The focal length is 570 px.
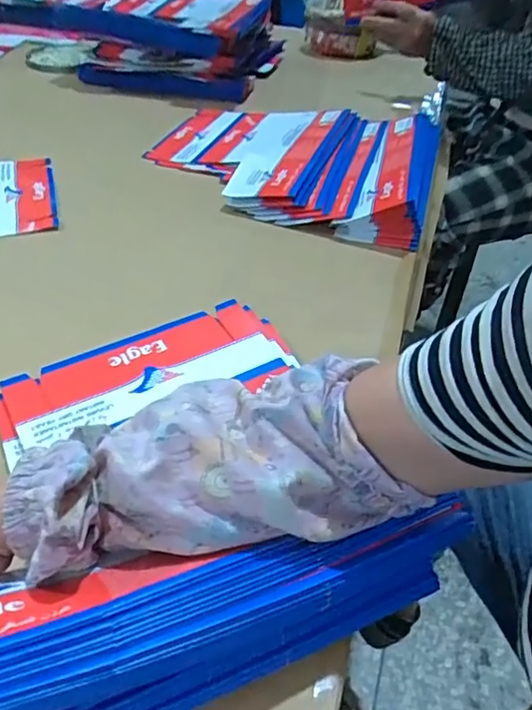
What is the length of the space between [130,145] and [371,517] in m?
1.084

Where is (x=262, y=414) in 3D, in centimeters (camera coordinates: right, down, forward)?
(-0.2, 3.6, 34.1)

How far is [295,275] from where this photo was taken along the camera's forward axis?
832 mm

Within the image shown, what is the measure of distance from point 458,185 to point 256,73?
1.768ft

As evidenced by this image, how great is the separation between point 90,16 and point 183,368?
33.29 inches

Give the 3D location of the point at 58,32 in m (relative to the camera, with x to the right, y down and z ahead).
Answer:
(-0.459, -0.712, 1.256)

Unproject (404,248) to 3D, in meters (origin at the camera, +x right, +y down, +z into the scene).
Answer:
(0.178, -0.136, 0.728)

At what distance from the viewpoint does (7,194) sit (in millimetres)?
788

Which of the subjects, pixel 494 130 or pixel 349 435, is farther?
pixel 494 130

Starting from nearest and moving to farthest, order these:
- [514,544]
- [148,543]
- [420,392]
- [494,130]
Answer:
1. [420,392]
2. [148,543]
3. [514,544]
4. [494,130]

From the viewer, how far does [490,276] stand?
1938 mm

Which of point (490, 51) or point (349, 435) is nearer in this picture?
point (349, 435)

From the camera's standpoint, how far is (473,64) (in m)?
0.993

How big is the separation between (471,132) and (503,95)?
0.183 meters

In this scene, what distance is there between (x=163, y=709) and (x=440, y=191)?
0.853 m

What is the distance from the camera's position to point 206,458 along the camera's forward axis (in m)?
0.328

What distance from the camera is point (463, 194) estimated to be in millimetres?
967

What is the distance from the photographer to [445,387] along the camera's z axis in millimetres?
279

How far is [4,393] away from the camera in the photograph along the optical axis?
1.617 feet

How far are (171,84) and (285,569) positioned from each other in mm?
1003

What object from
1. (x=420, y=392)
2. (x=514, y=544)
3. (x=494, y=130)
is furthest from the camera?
(x=494, y=130)

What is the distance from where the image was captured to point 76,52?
1.117 meters

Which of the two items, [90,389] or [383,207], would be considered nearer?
[90,389]
